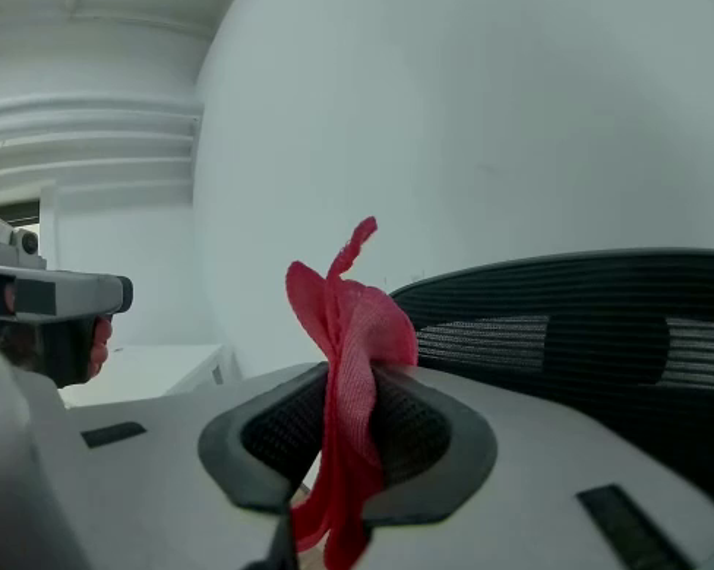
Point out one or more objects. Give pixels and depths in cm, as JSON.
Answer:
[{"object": "red woven cloth", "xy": [344, 329], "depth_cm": 10.0}]

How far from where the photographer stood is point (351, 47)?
0.757 ft

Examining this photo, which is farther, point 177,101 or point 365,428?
point 177,101

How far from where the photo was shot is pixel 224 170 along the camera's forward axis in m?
0.68

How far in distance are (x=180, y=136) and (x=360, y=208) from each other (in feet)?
5.25

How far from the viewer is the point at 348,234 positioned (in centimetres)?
32.9

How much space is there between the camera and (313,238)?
0.39 metres

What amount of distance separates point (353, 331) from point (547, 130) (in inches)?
9.20

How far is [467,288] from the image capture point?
126 mm

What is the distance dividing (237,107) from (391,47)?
0.62m

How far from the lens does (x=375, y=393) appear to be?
9.6cm

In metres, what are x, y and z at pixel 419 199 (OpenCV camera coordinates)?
(0.073, -0.098, 0.239)

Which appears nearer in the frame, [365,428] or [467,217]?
[365,428]

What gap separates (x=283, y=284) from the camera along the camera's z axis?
19.79 inches

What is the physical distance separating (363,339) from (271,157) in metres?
0.51

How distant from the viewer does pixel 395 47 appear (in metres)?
0.19

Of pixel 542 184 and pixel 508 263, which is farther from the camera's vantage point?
pixel 542 184

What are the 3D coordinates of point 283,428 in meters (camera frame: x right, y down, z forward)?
(-0.026, 0.053, 0.073)
